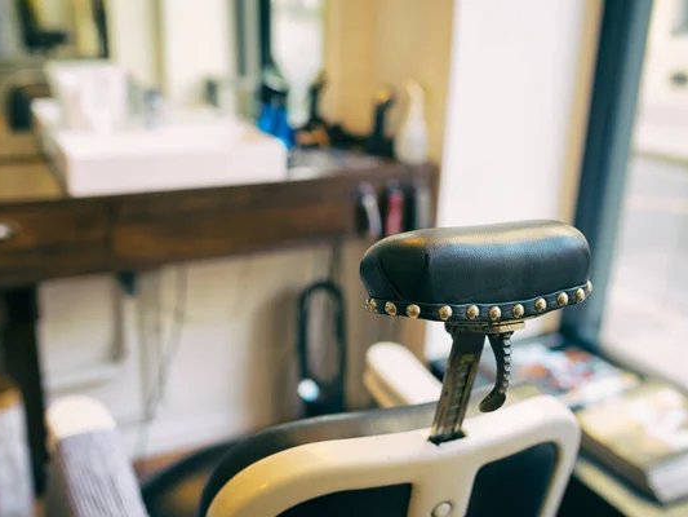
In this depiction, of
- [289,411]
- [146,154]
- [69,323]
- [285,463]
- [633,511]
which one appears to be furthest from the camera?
[289,411]

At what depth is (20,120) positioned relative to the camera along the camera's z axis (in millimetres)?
1798

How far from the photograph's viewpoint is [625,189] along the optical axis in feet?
6.16

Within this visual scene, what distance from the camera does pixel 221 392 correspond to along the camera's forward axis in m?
2.23

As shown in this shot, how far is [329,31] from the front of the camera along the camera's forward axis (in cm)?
209

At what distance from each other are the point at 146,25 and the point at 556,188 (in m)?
1.20

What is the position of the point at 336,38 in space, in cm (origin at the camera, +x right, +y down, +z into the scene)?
(-2, -66, 208)

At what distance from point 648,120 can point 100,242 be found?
1415 mm

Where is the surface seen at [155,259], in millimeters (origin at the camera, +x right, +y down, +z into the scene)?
(-432, 1, 1591)

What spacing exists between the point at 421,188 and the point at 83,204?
2.74ft

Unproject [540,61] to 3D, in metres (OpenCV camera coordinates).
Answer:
(0.50, -0.51, 1.80)

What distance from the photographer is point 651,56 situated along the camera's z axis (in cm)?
179

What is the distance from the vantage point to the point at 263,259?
7.01ft

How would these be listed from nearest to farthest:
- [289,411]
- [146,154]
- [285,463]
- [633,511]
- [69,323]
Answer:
[285,463], [633,511], [146,154], [69,323], [289,411]

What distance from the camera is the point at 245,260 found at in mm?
2119

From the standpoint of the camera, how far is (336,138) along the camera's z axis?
2.14m

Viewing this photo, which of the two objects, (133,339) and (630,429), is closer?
(630,429)

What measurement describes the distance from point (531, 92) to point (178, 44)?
945 mm

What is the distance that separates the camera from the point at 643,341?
2.05 metres

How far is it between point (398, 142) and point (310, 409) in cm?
89

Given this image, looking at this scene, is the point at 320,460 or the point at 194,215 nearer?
the point at 320,460

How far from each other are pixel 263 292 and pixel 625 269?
1.09 metres

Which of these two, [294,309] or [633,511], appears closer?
[633,511]
